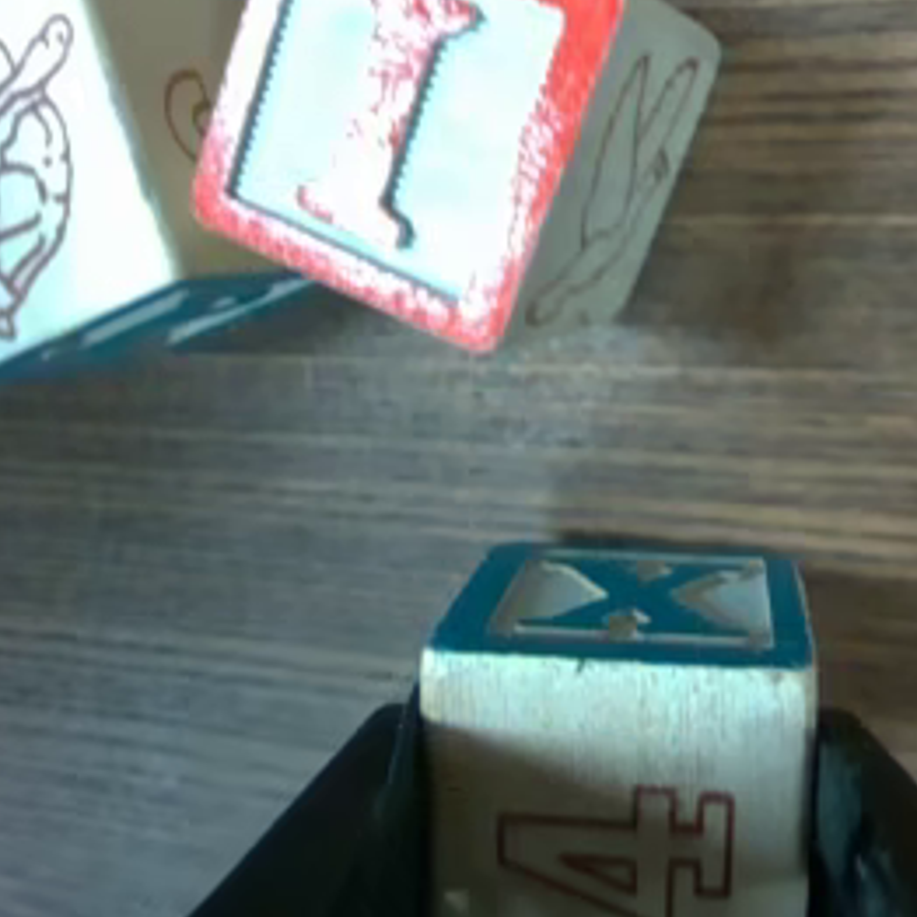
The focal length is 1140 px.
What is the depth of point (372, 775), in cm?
7.8
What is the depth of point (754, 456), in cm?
11.1
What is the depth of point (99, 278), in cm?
9.6
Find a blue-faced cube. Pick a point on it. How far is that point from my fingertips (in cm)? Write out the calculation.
Where the fingertips would meet: at (624, 763), depth ≈ 9.5 cm
Blue-faced cube: at (617, 677), depth ≈ 8.3 cm
Forward = object depth − fingertip depth = 8.3 − 9.5 = -1.2 cm
Right of the fingertips ≈ 0.0 cm
Down from the fingertips ≈ -1.1 cm
Straight-line distance = √(forward² + right² + down²) = √((-1.2)² + 0.0² + (-1.1)²) = 1.6 cm
